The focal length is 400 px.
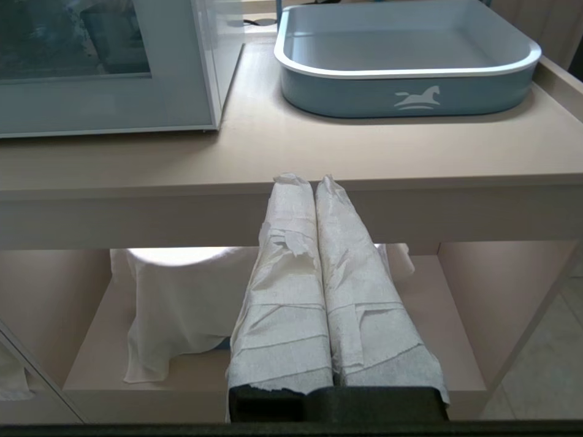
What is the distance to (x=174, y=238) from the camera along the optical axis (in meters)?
0.471

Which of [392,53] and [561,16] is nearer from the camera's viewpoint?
[392,53]

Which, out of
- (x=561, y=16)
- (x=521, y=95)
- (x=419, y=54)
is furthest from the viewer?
(x=561, y=16)

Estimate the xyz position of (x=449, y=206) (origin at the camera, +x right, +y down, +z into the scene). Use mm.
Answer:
(171, -13, 439)

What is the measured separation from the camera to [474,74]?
0.473 meters

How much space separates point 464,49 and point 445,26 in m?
0.096

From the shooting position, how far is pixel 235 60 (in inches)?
24.54

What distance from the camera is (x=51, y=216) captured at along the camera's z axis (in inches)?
17.50

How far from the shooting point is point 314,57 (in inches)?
26.42

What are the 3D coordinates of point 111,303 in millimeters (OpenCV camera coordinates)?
(-415, 195, 903)

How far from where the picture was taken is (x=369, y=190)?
1.378 ft

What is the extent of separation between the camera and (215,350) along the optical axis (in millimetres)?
805

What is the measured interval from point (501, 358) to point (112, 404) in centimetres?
75.0

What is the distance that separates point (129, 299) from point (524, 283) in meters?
0.794

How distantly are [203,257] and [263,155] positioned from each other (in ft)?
0.949

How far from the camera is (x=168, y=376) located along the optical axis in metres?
0.774

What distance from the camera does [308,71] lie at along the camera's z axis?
0.491 metres

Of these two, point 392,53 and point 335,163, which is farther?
point 392,53

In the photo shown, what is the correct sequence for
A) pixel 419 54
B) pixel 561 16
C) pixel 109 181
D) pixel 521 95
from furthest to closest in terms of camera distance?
pixel 561 16 > pixel 419 54 > pixel 521 95 > pixel 109 181

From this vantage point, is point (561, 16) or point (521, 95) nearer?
point (521, 95)

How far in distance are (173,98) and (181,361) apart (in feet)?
1.806

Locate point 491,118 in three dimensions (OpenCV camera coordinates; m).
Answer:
(0.247, -0.123, 0.500)

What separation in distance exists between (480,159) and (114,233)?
42.2 centimetres
